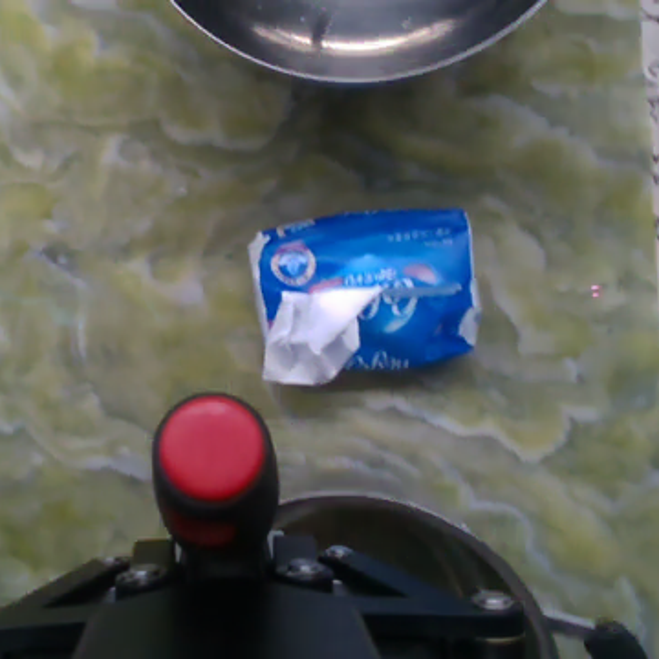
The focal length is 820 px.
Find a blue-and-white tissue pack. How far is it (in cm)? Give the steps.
Location: (368, 302)
Opposite edges: (259, 308), (475, 280)
Size in pixels = √((475 − 259)² + (308 − 280)²) = 218 px
Actual size ≈ 14.3 cm
Depth = focal length × actual size / size in pixels = 820 × 14.3 / 218 = 53.8 cm
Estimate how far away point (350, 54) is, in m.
0.532
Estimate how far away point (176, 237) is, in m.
0.599
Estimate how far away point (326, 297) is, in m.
0.547
